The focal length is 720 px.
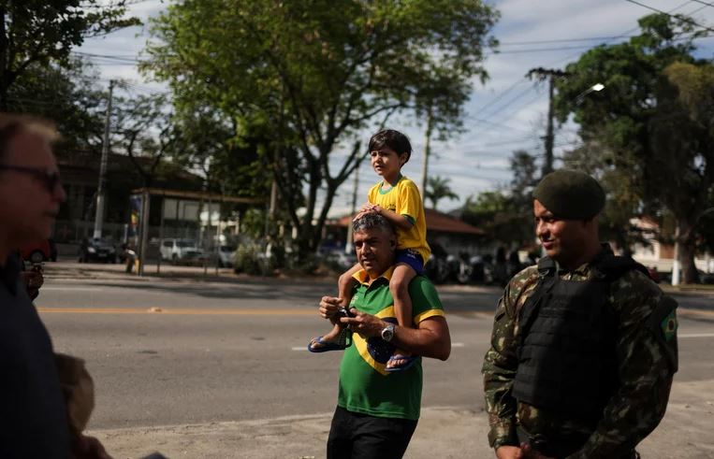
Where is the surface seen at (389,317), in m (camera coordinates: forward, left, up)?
(3.38, -0.15, -0.41)

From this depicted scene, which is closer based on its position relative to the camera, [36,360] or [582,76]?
[36,360]

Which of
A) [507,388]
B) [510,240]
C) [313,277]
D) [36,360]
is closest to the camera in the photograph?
[36,360]

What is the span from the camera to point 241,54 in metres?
25.0

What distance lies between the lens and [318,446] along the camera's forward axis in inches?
226

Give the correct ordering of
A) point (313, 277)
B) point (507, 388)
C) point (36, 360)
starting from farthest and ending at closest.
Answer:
point (313, 277) → point (507, 388) → point (36, 360)

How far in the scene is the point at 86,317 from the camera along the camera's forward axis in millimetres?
11617

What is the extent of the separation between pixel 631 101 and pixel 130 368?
1373 inches

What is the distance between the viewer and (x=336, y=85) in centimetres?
2584

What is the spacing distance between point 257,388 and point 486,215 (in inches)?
2568

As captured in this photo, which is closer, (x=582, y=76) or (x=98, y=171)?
(x=582, y=76)

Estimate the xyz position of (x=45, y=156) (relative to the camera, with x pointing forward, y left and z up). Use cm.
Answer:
(174, 75, 17)

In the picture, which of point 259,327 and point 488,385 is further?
point 259,327

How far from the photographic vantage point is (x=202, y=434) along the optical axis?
233 inches

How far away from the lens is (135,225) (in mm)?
24094

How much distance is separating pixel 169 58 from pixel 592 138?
24.2 metres

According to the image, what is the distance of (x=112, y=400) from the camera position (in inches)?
276

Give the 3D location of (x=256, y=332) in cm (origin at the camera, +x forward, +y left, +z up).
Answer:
(1146, 158, -163)

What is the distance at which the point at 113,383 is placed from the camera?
765 cm

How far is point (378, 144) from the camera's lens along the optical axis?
4.09 metres

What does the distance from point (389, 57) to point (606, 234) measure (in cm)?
2425

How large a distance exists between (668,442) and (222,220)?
2535 cm

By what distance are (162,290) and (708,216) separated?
37.3m
